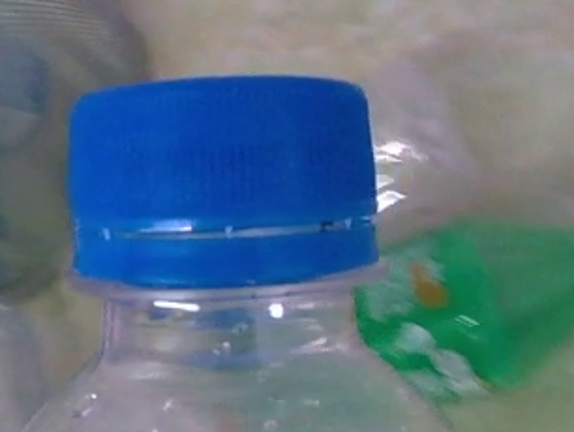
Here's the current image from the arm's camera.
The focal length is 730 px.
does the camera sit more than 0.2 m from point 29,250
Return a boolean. true
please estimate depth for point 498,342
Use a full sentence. The camera sees point 498,342 at a depth of 0.232 m.
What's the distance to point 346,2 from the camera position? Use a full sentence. The distance from the camera to point 346,2 comes out to 0.384 m.
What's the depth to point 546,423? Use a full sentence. Measured from the camera, point 546,423 is 0.264 m away.
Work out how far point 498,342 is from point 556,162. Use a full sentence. The distance separating point 498,342 and point 556,162 is roughly 0.097 m.
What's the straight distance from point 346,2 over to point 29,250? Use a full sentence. The Euclidean distance from point 346,2 to point 29,250 measures 0.216 m.
